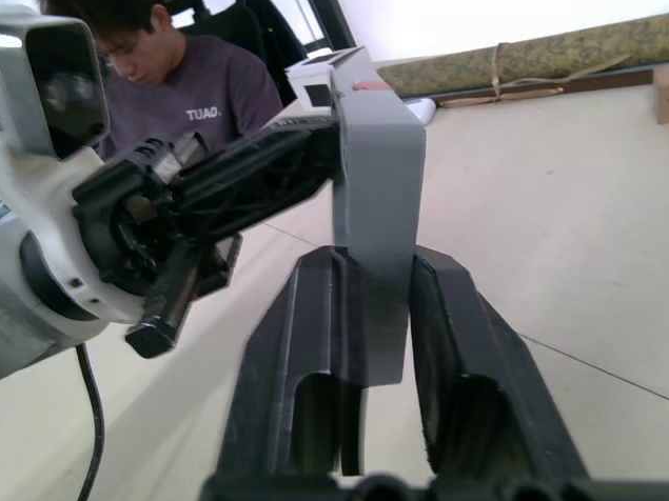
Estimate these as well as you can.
the lid @ (377, 177) → the point at (574, 306) length (centimeters): 21.9
the point at (627, 226) camera distance (centimeters): 26.9
estimated depth of the lid @ (377, 177) (centimeters): 8.3
distance camera to the point at (574, 306) (centimeters): 24.6
measured depth of the point at (531, 192) (centimeters): 33.1
